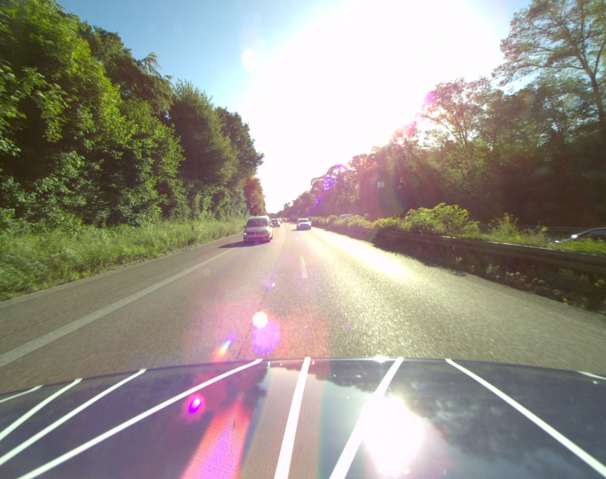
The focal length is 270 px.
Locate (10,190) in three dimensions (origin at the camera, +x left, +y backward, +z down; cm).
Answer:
(1061, -1005, -181)

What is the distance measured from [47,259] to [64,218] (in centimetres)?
581

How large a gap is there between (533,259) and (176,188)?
981 inches

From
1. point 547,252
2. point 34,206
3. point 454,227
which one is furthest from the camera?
point 34,206

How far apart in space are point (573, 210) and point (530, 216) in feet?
12.6

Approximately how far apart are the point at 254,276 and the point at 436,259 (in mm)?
6072

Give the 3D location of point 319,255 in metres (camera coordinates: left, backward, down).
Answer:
(-0.71, -11.76, 0.67)

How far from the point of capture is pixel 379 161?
193ft

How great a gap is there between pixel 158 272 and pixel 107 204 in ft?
28.6

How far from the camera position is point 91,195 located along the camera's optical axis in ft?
48.3

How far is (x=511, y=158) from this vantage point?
1047 inches

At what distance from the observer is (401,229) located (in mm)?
12110

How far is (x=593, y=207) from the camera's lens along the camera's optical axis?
64.4 feet

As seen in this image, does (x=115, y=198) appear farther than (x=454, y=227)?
Yes

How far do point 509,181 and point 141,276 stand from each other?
29.5m

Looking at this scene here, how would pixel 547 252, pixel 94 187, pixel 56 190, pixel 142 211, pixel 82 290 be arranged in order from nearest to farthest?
pixel 547 252
pixel 82 290
pixel 56 190
pixel 94 187
pixel 142 211

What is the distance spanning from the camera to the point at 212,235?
72.3ft

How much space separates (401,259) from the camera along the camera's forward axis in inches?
397

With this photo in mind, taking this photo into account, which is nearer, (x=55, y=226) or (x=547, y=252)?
(x=547, y=252)

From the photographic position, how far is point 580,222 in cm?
2079

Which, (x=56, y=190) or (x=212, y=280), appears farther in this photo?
(x=56, y=190)

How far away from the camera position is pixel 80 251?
31.1 feet

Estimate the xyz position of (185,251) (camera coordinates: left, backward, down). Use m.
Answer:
(6.72, -15.98, 0.63)
